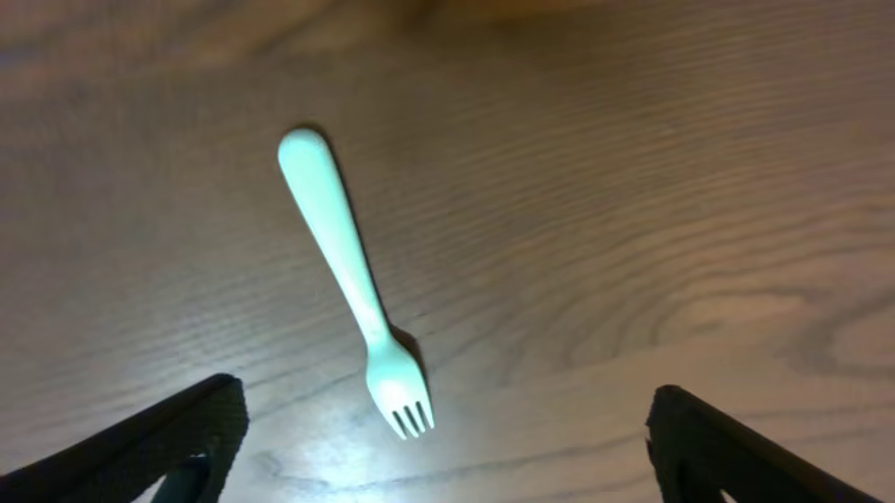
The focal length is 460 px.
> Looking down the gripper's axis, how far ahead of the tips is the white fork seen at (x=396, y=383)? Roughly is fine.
10 centimetres
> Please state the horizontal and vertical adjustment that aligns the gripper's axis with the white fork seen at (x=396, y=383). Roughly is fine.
Left: 2 centimetres, then down: 8 centimetres
